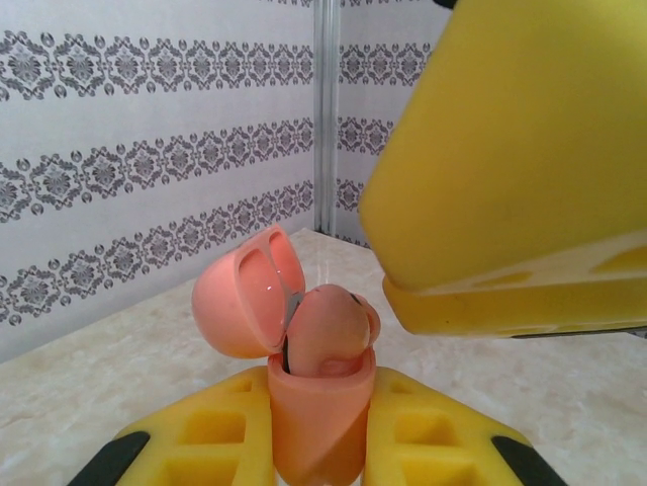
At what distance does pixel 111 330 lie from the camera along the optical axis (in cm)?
55.0

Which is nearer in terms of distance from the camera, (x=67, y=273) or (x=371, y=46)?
(x=67, y=273)

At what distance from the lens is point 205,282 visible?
0.073 m

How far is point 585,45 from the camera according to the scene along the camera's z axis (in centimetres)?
3.2

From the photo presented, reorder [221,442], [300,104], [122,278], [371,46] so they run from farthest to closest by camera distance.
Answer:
[300,104]
[371,46]
[122,278]
[221,442]

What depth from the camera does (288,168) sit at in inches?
32.34

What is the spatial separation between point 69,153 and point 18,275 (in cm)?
16.6

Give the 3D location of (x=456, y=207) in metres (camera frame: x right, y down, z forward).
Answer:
(0.016, -0.004, 0.044)

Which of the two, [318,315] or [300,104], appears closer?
[318,315]

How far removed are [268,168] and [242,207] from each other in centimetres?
9.4

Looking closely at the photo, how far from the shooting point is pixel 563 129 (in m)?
0.034

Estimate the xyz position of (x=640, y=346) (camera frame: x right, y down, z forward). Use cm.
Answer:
(42.8, 13.3, 52.0)

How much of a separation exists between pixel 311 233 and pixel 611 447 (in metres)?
0.612

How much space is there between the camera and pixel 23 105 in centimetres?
45.5

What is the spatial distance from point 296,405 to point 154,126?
0.599 metres

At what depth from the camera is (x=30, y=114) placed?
46.2cm

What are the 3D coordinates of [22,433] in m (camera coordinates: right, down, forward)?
(-0.297, 0.189, 0.397)

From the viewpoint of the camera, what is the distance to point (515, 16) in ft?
0.118

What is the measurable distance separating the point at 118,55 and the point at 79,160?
0.486 feet

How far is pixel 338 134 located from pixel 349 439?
828 mm

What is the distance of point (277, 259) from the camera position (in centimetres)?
11.2

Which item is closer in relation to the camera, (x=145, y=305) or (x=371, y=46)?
(x=145, y=305)

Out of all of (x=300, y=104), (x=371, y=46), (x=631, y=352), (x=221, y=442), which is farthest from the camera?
(x=300, y=104)
